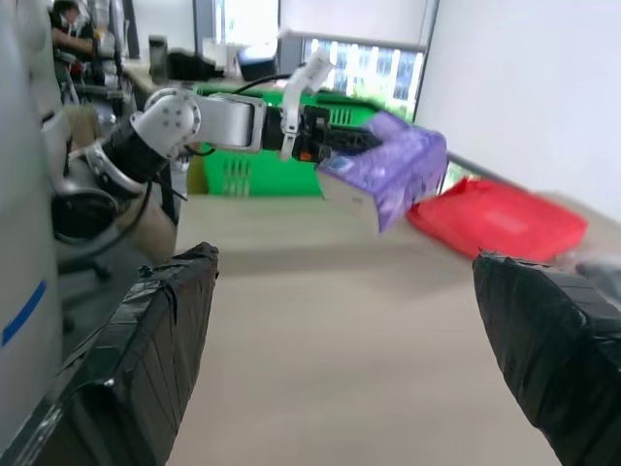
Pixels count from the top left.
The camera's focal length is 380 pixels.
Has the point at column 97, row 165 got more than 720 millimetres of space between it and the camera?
Nope

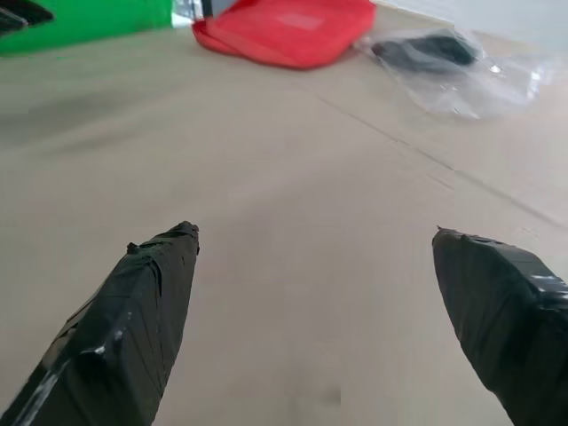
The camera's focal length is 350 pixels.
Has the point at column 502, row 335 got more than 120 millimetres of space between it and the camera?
Nope

